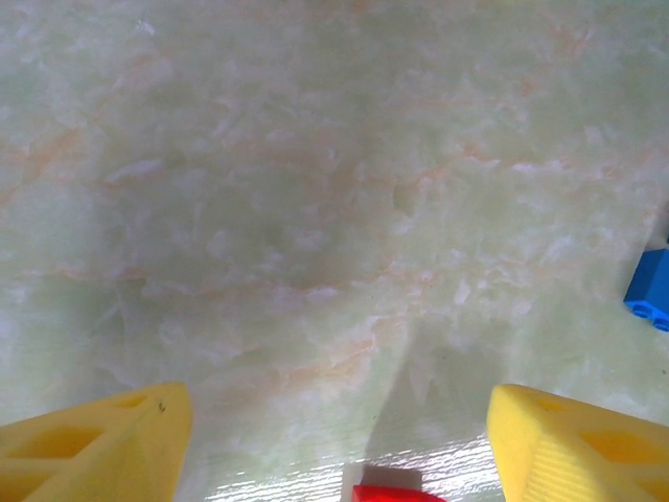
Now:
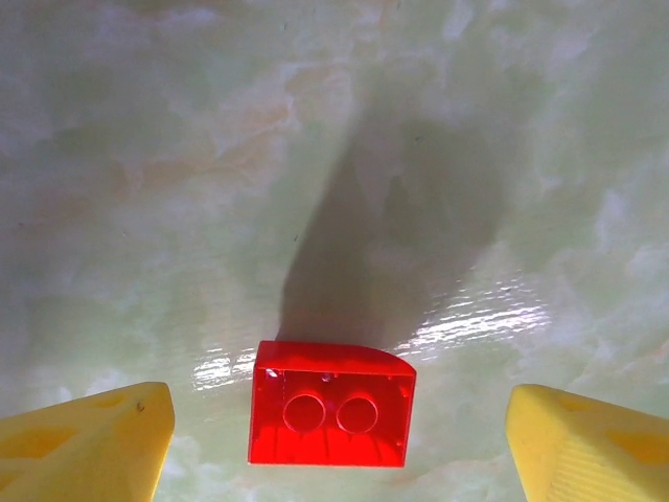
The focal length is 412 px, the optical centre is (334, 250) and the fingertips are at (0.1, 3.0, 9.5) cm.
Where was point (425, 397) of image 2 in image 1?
out of view
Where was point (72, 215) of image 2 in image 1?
[246, 400]
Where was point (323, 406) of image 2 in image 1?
out of view
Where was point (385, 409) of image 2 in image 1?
out of view
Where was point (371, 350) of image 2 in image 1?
[422, 493]
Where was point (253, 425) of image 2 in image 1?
out of view
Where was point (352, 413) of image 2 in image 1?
out of view
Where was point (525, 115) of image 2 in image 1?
[502, 344]
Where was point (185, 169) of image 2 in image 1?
[313, 374]
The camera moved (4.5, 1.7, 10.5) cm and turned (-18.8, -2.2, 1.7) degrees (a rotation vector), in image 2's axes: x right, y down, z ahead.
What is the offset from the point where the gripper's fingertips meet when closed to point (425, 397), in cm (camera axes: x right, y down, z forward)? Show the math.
Match in image 1: out of view, so can't triangulate
Depth ~ 14.9 cm
Right of the camera = (x - centre x) * depth / focal length = (425 - 334) * 14.9 / 412 = 3.3 cm
Down from the camera = (y - centre y) * depth / focal length = (397 - 250) * 14.9 / 412 = 5.3 cm
Offset = (right, down, depth) - fingertips = (3.3, 5.3, 14.9) - (0.1, 3.0, 9.5) = (3.2, 2.3, 5.4) cm
Between the fingers? no
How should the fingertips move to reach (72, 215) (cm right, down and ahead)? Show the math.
Match in image 1: (246, 400)
Lens distortion: small
Corrected for the turn = (246, 400) rotated by (18.8, 2.2, -1.7) degrees = (270, 260)
Disparity in x = 270 - 72 = 198 px
Pixels from centre = 270 - 334 = -64 px
Depth = (focal length * move right - pixels from centre * move ahead) / disparity = (412 * 4.5 - (-64) * 10.5) / 198 = (1854 - (-672)) / 198 = 2526 / 198 = 12.8 cm
Right of the camera = (x - centre x) * depth / focal length = (72 - 334) * 12.8 / 412 = -8.1 cm
Down from the camera = (y - centre y) * depth / focal length = (215 - 250) * 12.8 / 412 = -1.1 cm
Offset = (right, down, depth) - fingertips = (-8.1, -1.1, 12.8) - (0.1, 3.0, 9.5) = (-8.2, -4.1, 3.3) cm
Between the fingers? no
